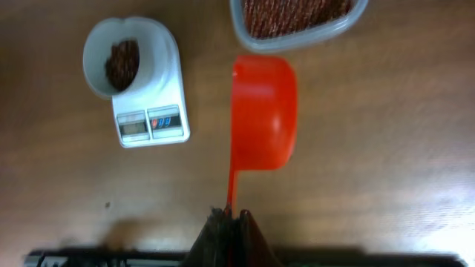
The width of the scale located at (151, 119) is six inches.
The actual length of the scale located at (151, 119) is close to nine inches.
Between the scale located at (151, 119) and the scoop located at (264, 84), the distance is fifteen inches.
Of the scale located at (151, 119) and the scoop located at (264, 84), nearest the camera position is the scoop.
